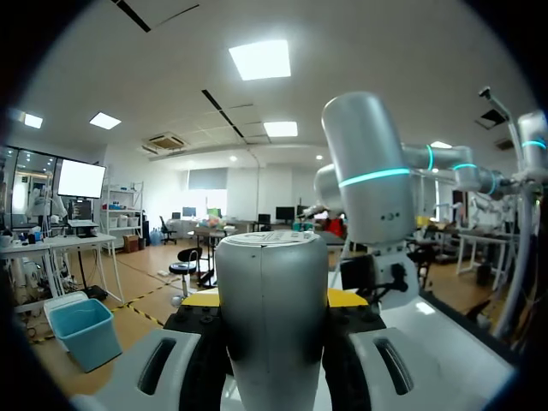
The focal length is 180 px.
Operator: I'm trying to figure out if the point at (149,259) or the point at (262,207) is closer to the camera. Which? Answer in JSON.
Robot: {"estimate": "point at (149,259)"}
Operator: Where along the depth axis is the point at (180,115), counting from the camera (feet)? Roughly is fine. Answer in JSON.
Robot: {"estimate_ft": 8}
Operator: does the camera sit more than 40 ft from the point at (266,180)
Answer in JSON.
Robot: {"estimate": false}
